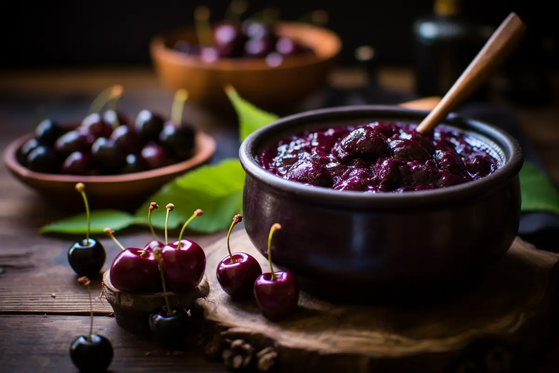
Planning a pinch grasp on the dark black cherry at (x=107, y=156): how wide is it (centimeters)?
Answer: 2.0
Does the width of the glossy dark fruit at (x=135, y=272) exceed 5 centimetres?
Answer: Nope
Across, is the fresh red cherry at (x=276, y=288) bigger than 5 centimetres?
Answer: Nope
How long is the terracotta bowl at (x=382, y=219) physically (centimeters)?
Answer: 13.8
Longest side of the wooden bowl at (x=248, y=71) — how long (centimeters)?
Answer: 15.1
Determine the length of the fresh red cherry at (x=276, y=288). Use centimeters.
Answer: 4.8
